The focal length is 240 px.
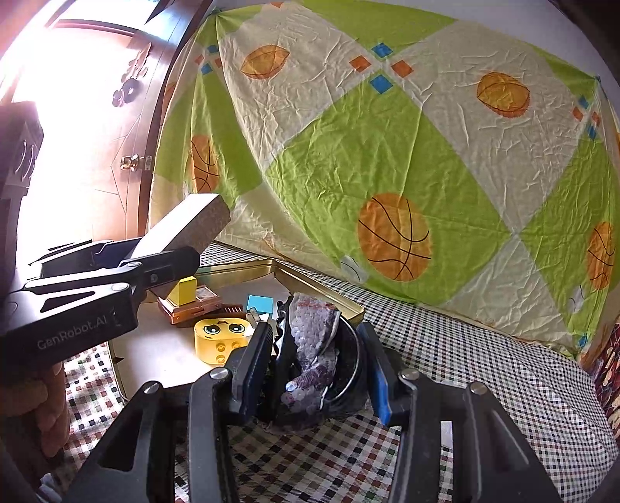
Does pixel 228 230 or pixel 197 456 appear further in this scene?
pixel 228 230

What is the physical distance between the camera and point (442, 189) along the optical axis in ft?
1.223

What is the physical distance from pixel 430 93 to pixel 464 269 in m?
0.355

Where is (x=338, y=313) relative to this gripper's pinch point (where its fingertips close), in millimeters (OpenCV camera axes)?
(11, -14, -20)

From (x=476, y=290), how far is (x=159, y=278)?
490 millimetres

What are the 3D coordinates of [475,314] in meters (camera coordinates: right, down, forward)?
(0.334, 0.099, 0.401)

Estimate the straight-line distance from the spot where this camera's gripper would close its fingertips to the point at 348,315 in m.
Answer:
0.194

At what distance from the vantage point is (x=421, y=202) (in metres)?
0.394

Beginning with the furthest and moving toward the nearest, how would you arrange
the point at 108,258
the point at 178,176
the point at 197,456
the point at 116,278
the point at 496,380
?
1. the point at 178,176
2. the point at 496,380
3. the point at 108,258
4. the point at 116,278
5. the point at 197,456

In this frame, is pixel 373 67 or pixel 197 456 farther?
pixel 373 67

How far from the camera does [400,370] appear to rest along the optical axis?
3.02 inches

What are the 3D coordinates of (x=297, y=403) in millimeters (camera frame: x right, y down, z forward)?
(-6, 53, 81)

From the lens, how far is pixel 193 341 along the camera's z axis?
0.231 metres

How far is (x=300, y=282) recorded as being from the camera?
1.237 feet

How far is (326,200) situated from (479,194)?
303 mm

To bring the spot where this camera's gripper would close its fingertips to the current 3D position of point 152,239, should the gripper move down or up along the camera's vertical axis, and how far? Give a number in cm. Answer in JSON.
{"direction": "up", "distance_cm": 5.4}

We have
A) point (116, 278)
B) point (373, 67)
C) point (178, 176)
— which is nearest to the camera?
point (116, 278)

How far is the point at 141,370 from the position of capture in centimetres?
16.6

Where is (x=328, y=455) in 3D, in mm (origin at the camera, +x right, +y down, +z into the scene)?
(13, 150, 145)

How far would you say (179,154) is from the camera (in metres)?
0.587

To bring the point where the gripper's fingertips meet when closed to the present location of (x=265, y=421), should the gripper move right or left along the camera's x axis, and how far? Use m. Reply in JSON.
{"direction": "left", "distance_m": 0.021}

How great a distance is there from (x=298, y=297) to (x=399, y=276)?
0.367 metres

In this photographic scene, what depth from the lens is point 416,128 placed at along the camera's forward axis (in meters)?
0.363

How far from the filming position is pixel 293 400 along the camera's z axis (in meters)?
0.081

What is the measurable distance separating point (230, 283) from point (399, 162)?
14.34 inches

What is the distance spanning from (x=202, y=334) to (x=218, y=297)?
75 mm

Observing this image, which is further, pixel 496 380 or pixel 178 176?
pixel 178 176
